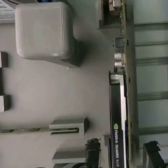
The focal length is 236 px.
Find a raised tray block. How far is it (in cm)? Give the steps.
Position in the image: (45, 32)
Opposite edges: (16, 38), (73, 33)
Span in pixels = √((73 - 16)² + (38 - 33)²) = 57 px
Actual span ≈ 3.0 cm
Depth = focal length · actual span / span in pixels = 236 · 3.0 / 57 = 12.4 cm
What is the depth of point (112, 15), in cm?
25.4
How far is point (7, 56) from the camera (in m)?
0.263
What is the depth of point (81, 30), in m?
0.263
